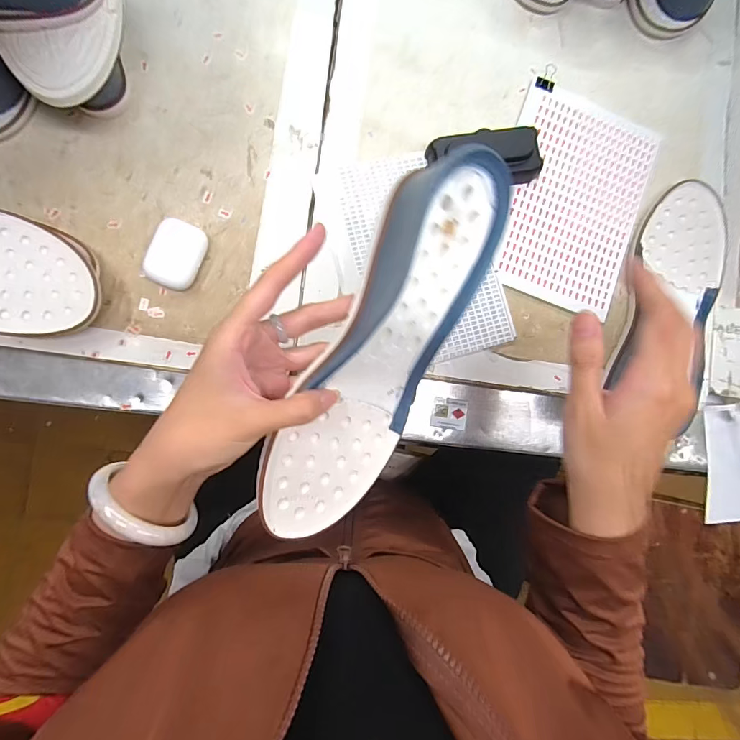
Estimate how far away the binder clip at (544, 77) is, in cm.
41.3
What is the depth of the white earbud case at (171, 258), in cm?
36.6
